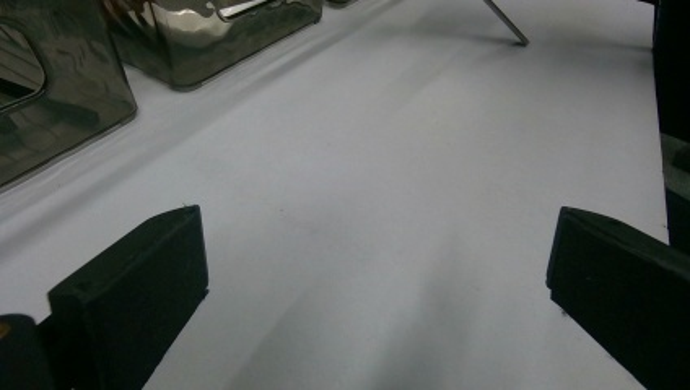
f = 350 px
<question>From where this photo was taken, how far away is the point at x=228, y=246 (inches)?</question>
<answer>5.7 inches</answer>
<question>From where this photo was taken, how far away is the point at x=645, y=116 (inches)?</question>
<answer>9.9 inches</answer>
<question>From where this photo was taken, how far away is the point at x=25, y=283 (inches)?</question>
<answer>4.9 inches</answer>
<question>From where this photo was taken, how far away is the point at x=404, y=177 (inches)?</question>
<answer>7.2 inches</answer>
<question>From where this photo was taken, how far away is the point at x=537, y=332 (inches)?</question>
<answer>5.3 inches</answer>
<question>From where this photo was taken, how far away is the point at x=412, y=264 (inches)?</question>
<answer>5.9 inches</answer>
